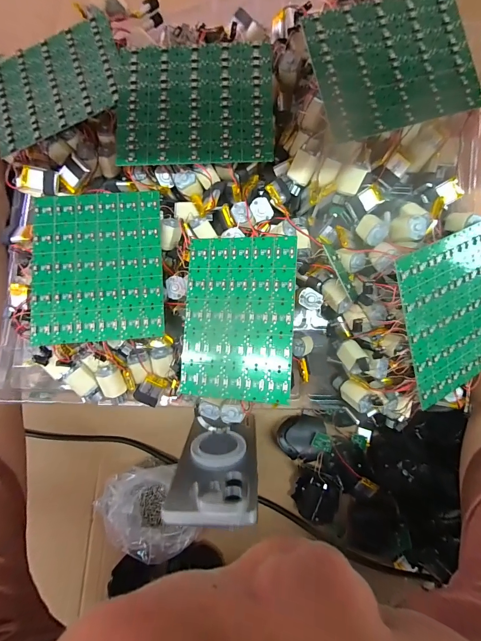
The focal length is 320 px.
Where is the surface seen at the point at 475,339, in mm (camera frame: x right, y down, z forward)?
(204, 17, 276)

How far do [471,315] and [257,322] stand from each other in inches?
7.26

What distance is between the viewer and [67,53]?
29.3cm

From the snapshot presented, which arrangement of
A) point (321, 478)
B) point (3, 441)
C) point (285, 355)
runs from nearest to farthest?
1. point (285, 355)
2. point (3, 441)
3. point (321, 478)

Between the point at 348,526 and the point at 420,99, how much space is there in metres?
0.431

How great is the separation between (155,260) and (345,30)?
24.3 cm

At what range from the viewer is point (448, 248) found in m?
0.248

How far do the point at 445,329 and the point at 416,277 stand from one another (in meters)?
0.058

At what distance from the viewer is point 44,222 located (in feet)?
0.898

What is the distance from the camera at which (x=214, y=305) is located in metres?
0.261

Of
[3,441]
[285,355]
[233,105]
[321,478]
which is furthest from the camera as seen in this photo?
[321,478]

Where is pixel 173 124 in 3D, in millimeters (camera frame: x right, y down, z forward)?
(-56, -163, 264)

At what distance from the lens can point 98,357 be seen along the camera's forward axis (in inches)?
10.87

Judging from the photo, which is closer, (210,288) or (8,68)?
(210,288)

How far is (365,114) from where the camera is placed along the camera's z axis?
0.257 meters

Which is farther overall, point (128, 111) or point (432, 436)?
point (432, 436)

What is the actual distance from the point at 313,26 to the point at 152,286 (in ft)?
0.817

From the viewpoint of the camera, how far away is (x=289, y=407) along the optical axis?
0.414 metres

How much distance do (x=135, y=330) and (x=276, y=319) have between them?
116 millimetres

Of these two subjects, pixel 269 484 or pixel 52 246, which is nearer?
pixel 52 246

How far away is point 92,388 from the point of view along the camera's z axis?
0.916 feet

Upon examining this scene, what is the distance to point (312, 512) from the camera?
0.360 meters

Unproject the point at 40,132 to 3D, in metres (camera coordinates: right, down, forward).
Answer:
(-0.177, -0.166, 0.281)
